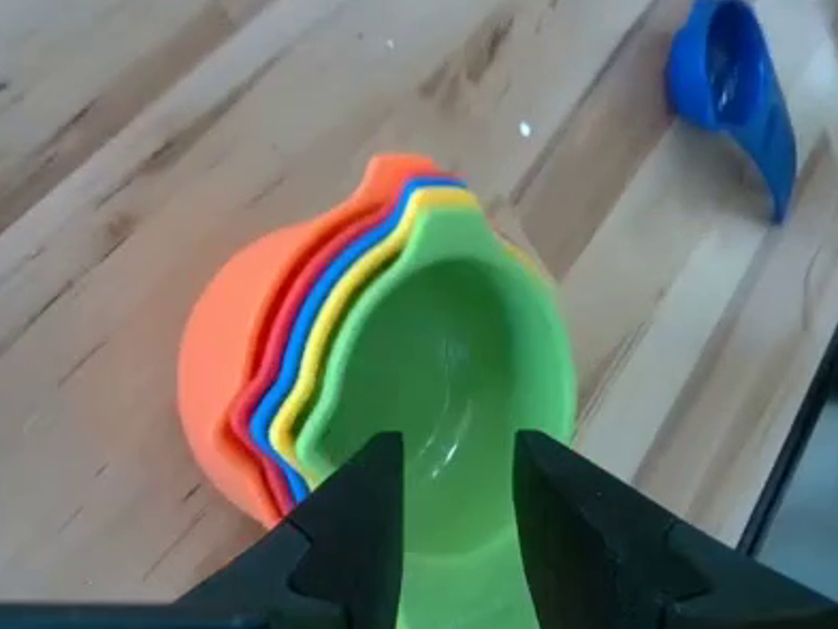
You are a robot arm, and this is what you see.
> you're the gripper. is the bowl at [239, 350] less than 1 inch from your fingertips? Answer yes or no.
No
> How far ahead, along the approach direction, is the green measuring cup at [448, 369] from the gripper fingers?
About 5.6 centimetres, forward only.
